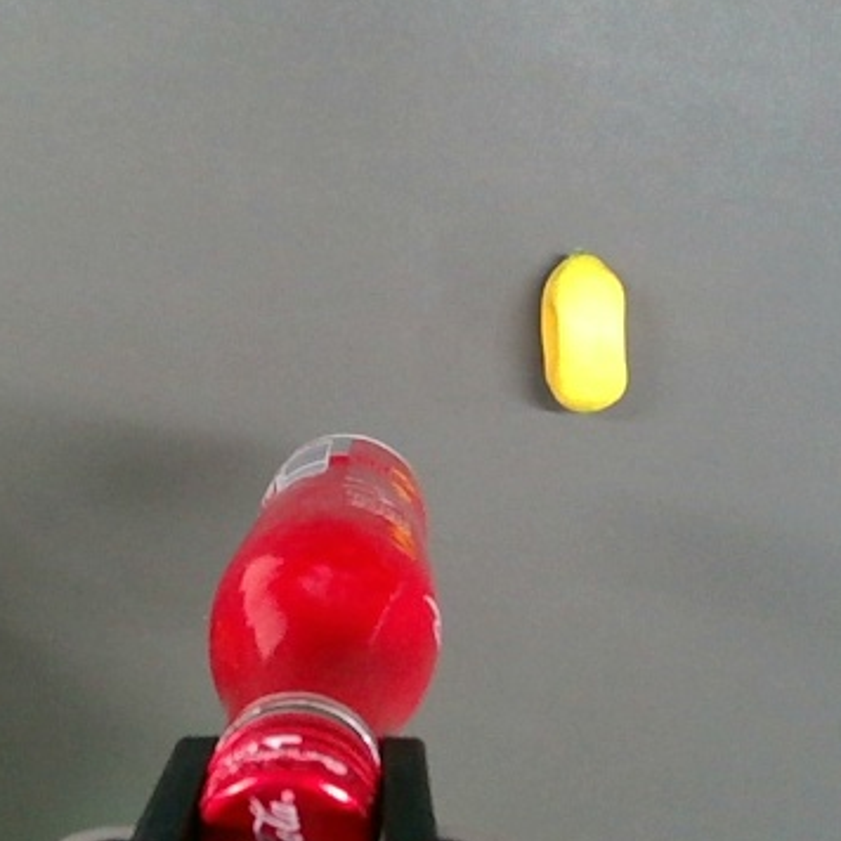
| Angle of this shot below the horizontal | 76 degrees |
